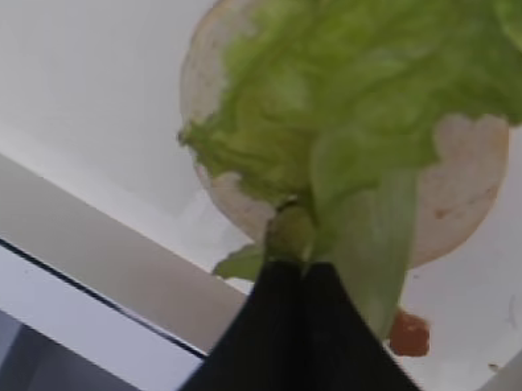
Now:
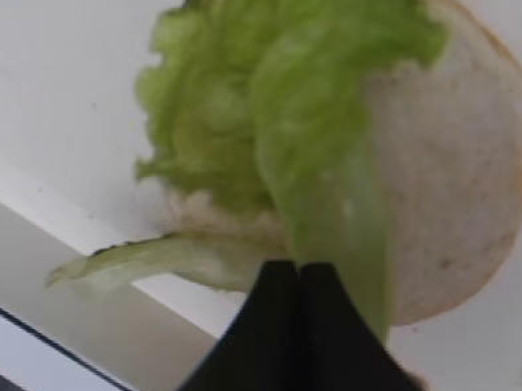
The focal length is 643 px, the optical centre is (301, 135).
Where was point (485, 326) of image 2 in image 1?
[477, 270]
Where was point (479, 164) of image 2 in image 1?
[465, 127]
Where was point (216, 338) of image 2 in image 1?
[242, 292]
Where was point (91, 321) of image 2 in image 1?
[134, 279]
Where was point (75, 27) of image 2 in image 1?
[112, 22]
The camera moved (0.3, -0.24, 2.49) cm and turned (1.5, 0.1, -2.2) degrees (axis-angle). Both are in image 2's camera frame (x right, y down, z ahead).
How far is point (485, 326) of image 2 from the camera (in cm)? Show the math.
In image 1: (477, 270)
Lens distortion: small
With the camera's turn undone = (477, 270) rotated by (-1.5, -0.1, 2.2) degrees = (471, 294)
Disparity in y = 294 - 326 = -32 px
Pixels from centre = 294 - 135 = 159 px
Depth = (focal length × move down - pixels from centre × move ahead) / disparity = (643 × (-0.24) - 159 × 2.49) / (-32) = (-154.32 - 395.91) / (-32) = -550.23 / (-32) = 17.2 cm
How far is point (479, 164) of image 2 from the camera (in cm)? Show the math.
In image 1: (465, 127)
Lens distortion: small
With the camera's turn undone = (465, 127) rotated by (-1.5, -0.1, 2.2) degrees = (464, 150)
Disparity in x = 464 - 479 = -15 px
Pixels from centre = 464 - 301 = 163 px
Depth = (focal length × move right - pixels from centre × move ahead) / disparity = (643 × 0.3 - 163 × 2.49) / (-15) = (192.9 - 405.87) / (-15) = -212.97 / (-15) = 14.2 cm
